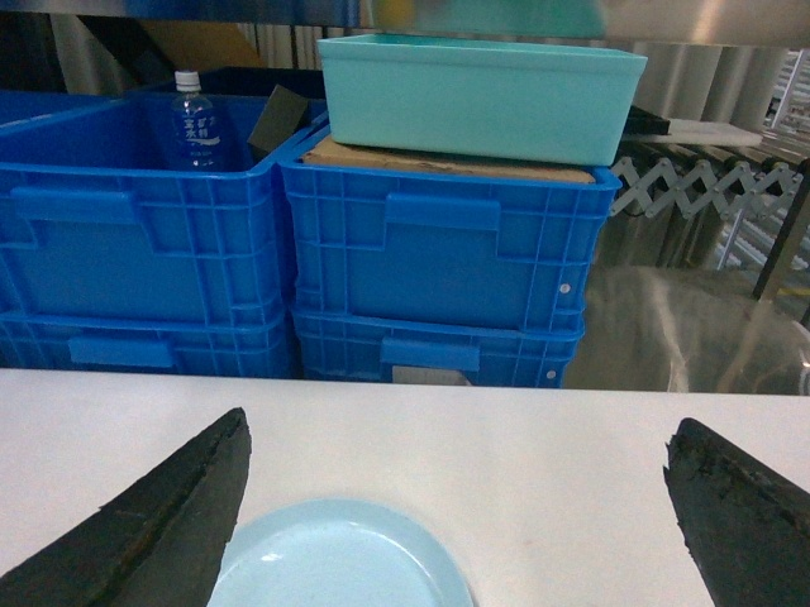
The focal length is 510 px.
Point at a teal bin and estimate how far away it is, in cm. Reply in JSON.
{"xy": [479, 98], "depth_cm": 49.4}
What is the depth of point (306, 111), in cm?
62.7
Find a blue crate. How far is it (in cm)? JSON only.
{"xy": [448, 249], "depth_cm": 49.3}
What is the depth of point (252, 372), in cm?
53.8
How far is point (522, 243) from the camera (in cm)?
48.5
